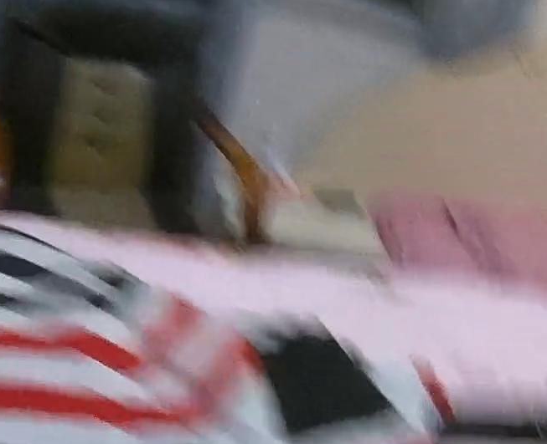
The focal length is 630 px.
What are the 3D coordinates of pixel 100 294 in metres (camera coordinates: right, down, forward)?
(-0.110, 0.044, 0.388)

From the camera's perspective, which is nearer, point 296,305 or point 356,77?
point 296,305

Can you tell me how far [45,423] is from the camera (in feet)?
0.888

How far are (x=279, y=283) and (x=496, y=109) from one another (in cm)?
149.5

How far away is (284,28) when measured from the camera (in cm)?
166.1

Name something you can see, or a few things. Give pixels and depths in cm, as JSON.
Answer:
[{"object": "knitted sweater", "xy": [85, 390], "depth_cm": 30.1}]

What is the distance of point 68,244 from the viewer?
440 mm

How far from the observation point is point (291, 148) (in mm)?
1782

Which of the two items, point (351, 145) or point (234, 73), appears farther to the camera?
point (351, 145)

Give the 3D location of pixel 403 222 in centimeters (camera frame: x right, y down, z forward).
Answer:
(35.9, -0.5, 172.3)

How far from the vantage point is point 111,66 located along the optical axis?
1.317m

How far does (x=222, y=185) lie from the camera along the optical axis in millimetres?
1652

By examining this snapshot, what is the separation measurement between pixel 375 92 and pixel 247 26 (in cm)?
41.3

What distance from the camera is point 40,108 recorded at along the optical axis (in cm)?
126.2

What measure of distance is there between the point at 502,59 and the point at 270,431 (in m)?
1.653

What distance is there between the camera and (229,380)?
0.347 metres

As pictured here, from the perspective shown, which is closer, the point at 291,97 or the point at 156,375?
the point at 156,375

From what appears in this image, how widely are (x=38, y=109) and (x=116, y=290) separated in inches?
39.12
